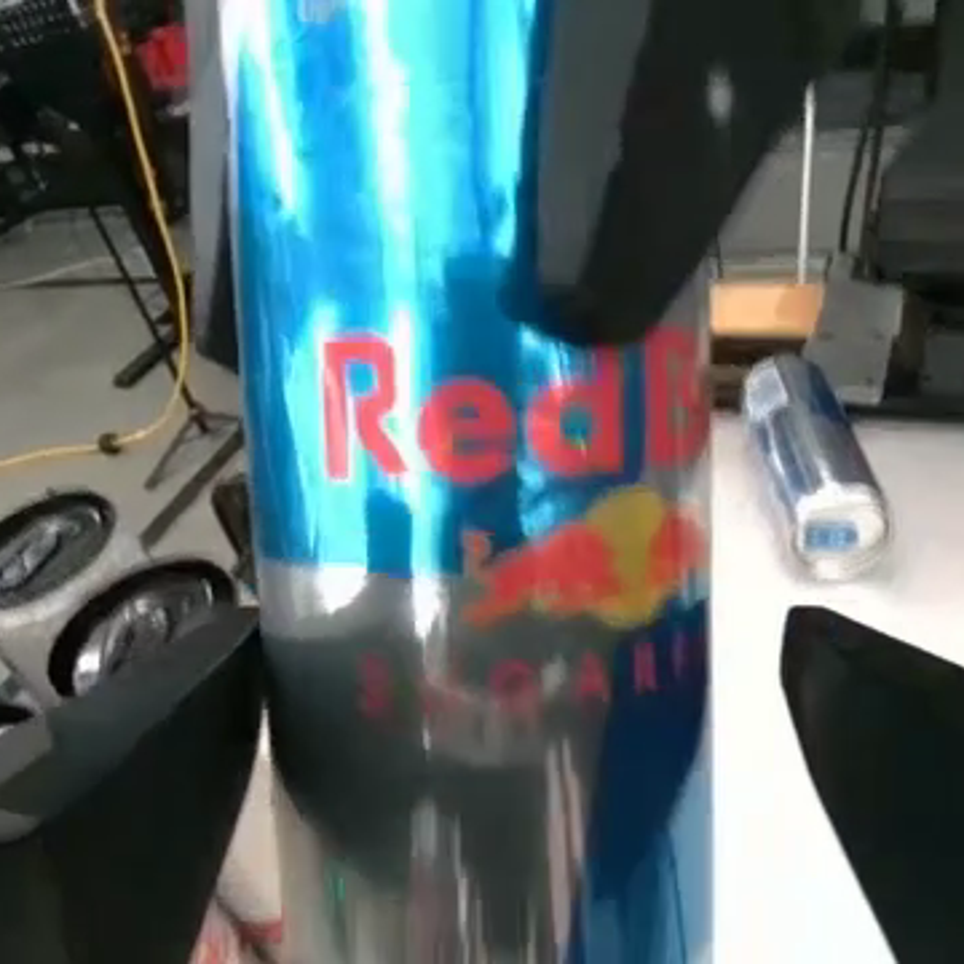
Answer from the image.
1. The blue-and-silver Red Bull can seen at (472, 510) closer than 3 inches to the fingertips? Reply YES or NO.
YES.
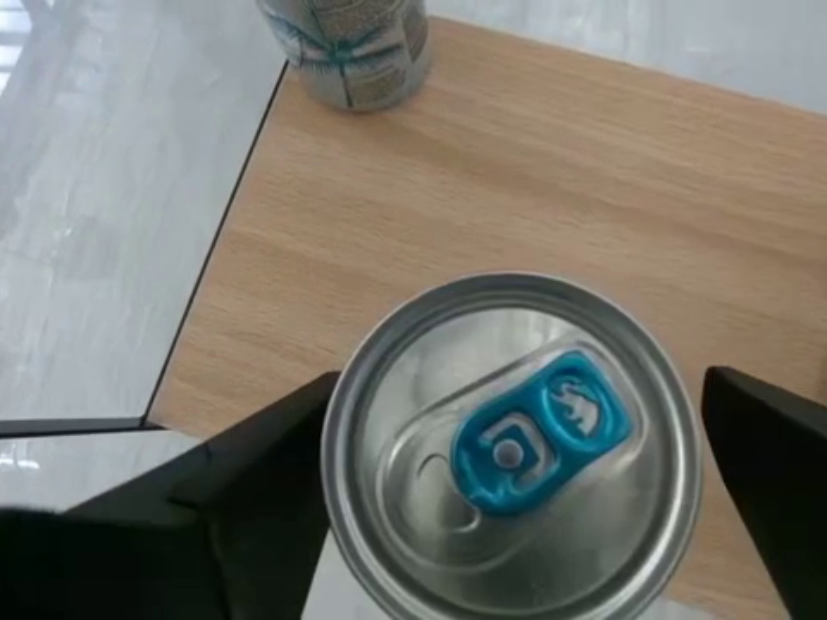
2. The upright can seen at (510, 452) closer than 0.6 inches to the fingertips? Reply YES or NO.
NO.
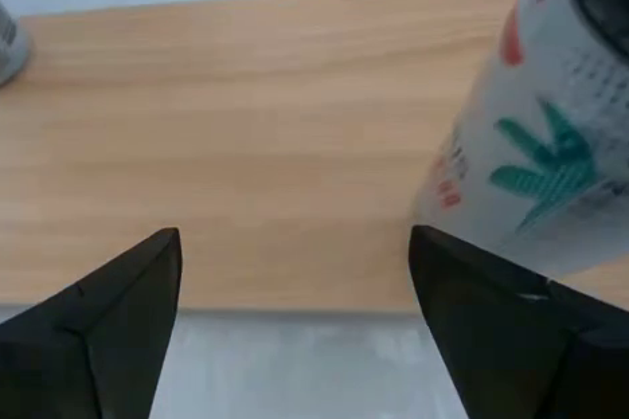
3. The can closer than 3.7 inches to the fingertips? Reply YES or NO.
YES.
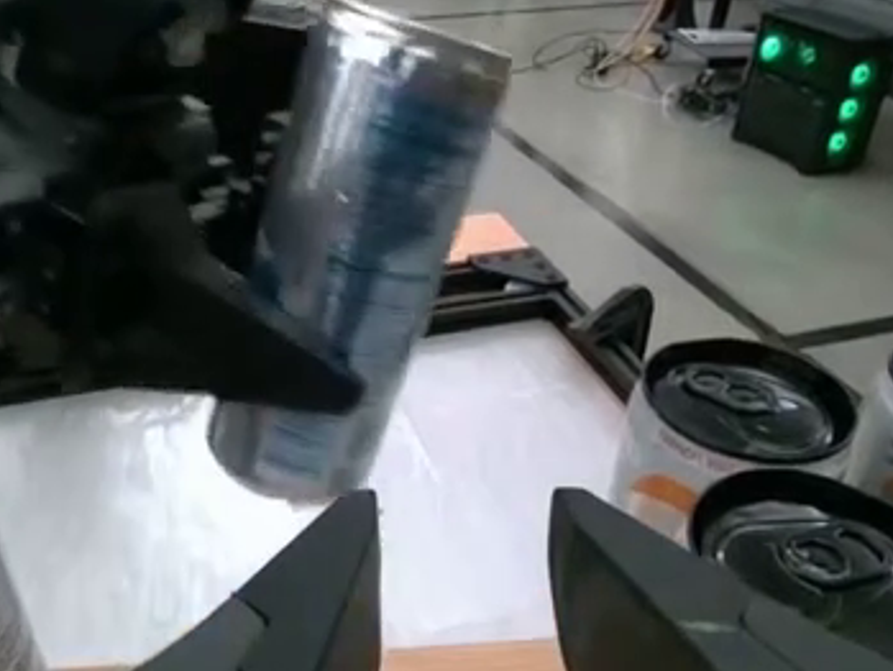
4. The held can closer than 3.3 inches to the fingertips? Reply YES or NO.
NO.
